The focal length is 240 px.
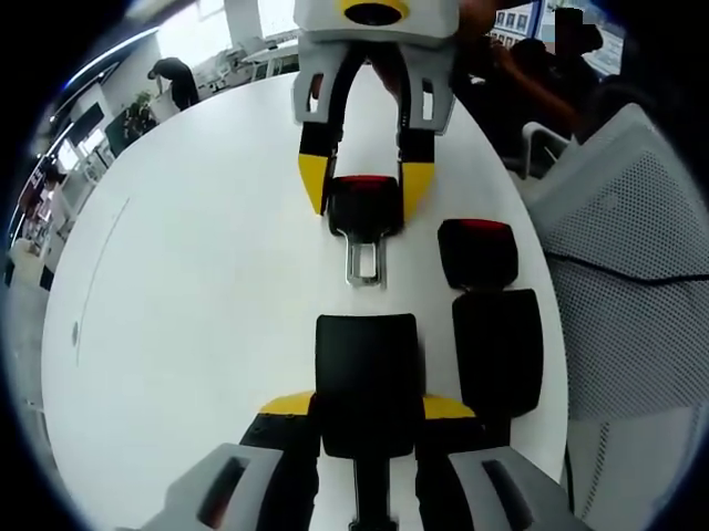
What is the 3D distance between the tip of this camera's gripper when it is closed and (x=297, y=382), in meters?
0.044

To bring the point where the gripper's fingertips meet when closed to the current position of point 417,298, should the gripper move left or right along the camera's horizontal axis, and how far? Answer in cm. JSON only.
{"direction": "right", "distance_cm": 3.0}

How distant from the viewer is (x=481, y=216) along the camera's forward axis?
175 millimetres

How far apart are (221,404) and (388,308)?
129mm

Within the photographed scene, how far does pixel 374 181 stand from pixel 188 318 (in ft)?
0.564

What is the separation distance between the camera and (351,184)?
0.155 metres

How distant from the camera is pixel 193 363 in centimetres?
12.7

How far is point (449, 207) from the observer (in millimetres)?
178

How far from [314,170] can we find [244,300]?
0.100 meters

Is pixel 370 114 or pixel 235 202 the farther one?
pixel 370 114

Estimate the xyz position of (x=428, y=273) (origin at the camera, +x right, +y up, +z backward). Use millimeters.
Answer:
(43, 5, -153)

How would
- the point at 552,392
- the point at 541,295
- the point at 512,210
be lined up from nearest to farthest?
1. the point at 552,392
2. the point at 541,295
3. the point at 512,210

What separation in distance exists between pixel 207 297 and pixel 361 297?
116 mm

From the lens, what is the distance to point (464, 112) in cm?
26.4

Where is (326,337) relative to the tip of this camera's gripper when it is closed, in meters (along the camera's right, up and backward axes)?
(-0.021, 0.032, 0.010)

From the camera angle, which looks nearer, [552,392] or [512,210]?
[552,392]

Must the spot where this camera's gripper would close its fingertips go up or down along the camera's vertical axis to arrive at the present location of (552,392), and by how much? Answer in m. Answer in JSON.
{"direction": "down", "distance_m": 0.022}

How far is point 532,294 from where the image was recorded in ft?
0.370

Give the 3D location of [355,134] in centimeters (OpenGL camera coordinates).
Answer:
(-1.0, 16.3, -22.4)

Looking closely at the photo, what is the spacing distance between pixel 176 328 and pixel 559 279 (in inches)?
12.91

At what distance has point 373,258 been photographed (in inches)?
6.16

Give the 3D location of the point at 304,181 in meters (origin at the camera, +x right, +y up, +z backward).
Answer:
(-0.042, 0.069, -0.150)

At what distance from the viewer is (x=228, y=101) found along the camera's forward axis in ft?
1.066

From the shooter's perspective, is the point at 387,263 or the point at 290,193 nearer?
the point at 387,263

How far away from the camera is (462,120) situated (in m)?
0.250

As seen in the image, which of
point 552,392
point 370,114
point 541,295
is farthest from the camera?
point 370,114

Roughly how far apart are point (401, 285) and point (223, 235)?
15.0cm
